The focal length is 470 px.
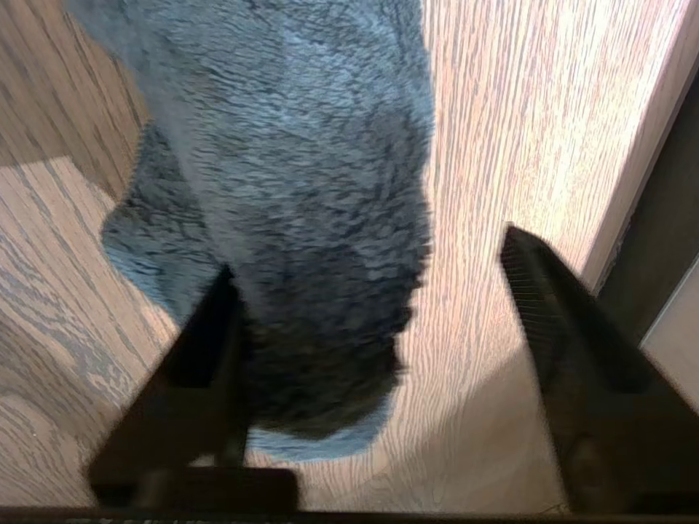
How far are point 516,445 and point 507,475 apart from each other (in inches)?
5.12

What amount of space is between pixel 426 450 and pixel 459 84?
0.447 metres

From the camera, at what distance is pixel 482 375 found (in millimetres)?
466

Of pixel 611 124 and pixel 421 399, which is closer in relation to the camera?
pixel 611 124

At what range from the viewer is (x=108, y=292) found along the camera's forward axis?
22.0 centimetres

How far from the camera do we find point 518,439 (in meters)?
0.668

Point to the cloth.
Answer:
(296, 181)

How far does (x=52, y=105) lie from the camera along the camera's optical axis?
15.9 centimetres

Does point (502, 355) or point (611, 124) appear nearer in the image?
point (611, 124)

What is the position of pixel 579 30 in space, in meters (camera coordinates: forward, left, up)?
(0.227, -0.112, 0.114)

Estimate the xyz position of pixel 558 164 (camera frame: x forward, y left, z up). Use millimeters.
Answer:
(291, -129, 61)

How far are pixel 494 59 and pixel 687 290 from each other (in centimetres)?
24.4

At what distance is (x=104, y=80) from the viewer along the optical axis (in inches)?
6.29

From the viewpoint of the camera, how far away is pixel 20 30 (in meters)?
0.142

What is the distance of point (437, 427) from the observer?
0.513 m

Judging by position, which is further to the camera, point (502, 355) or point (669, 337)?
point (502, 355)

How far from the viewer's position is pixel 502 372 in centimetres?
48.0

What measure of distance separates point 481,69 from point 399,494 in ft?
1.851
